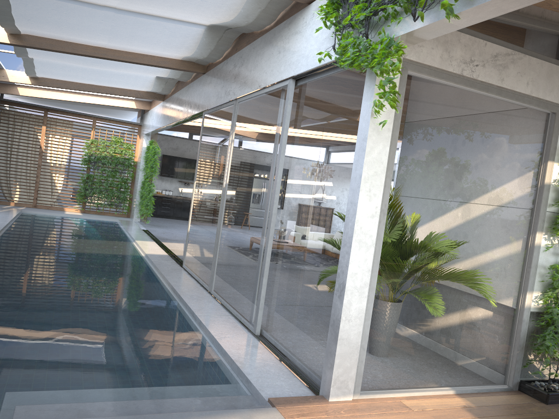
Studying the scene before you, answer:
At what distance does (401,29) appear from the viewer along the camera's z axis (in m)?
3.35

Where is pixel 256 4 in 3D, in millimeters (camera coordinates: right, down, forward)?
(-256, -2263, 5344)

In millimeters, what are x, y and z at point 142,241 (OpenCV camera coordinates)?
(-3101, 724, 10977)

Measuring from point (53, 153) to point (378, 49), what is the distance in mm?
14019

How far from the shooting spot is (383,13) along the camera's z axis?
3.44 meters

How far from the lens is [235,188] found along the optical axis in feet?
20.7

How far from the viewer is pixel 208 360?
173 inches

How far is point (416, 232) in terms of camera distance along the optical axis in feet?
12.8

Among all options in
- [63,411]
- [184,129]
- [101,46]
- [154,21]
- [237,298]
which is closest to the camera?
[63,411]

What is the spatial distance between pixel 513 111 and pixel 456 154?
73cm

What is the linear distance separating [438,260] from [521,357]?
4.55 feet

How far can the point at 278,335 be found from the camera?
4.82 metres

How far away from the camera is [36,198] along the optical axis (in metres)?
14.9

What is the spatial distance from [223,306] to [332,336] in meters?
2.67

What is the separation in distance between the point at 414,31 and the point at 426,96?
0.72 m

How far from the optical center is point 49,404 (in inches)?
126

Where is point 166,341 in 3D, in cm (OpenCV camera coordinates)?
(-110, 130, 474)

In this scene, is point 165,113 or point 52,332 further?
point 165,113

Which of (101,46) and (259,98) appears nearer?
(259,98)

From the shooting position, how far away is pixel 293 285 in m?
4.64

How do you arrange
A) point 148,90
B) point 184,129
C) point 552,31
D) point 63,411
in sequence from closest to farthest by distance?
point 63,411, point 552,31, point 148,90, point 184,129

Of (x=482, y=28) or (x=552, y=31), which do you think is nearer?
(x=482, y=28)

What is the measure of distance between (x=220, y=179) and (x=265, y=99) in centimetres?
172
